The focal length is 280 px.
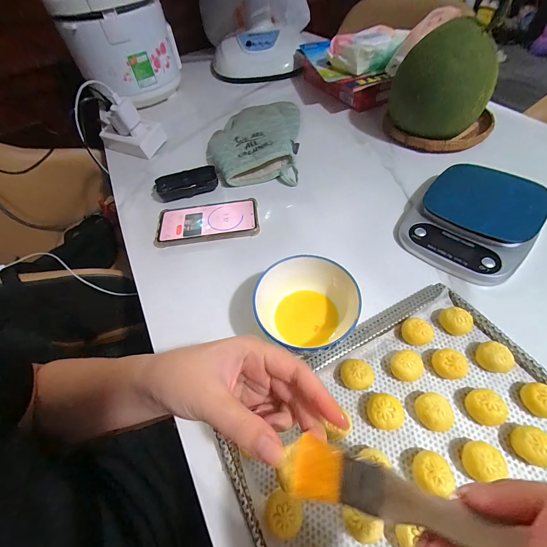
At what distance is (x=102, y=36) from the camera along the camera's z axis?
63.9 cm

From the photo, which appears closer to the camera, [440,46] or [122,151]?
[440,46]

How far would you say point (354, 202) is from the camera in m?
0.446

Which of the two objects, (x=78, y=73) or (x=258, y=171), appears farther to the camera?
(x=78, y=73)

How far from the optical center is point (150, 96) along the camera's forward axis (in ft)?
2.405

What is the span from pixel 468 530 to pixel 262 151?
510 millimetres

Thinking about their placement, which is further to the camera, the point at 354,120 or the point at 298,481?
the point at 354,120

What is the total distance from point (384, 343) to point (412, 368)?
0.041m

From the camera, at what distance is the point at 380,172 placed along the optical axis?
485 millimetres

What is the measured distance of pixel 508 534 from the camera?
0.328ft

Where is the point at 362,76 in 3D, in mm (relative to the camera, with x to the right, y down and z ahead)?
(188, -416, 600)

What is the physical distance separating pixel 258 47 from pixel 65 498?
3.350 feet

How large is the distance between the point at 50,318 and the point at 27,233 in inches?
16.43

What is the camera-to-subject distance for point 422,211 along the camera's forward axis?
0.417 meters

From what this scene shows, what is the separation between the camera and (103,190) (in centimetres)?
86.4

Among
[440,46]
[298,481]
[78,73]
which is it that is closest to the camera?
[298,481]

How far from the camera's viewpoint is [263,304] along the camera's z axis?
12.48 inches

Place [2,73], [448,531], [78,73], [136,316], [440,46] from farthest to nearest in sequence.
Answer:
[2,73]
[78,73]
[136,316]
[440,46]
[448,531]

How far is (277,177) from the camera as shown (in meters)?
0.517

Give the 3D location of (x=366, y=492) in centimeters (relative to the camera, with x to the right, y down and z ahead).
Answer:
(4.3, 10.2, 13.2)

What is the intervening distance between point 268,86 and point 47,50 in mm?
582

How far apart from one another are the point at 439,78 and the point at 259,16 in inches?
25.06

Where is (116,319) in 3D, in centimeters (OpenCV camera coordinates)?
(-31.8, 9.3, 57.5)
